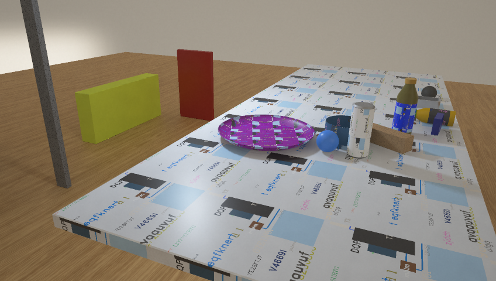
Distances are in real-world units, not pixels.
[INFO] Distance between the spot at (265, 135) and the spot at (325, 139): 19.1 cm
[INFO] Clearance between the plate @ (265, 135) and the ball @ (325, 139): 1.8 cm
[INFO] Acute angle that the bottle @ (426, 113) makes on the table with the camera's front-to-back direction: 65°
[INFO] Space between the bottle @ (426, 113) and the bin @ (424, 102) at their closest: 15.4 cm
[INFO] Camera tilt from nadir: 68°
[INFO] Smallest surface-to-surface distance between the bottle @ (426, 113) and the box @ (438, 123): 2.2 cm
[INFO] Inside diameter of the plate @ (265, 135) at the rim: 27.0 cm
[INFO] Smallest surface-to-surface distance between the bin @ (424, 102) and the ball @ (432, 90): 4.9 cm
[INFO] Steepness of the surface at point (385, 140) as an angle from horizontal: 90°
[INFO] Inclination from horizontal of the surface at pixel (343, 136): 90°
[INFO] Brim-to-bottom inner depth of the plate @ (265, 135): 2.0 cm
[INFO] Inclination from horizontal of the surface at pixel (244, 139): 0°
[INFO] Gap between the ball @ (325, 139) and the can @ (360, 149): 2.2 cm
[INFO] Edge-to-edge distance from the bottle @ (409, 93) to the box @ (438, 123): 6.1 cm
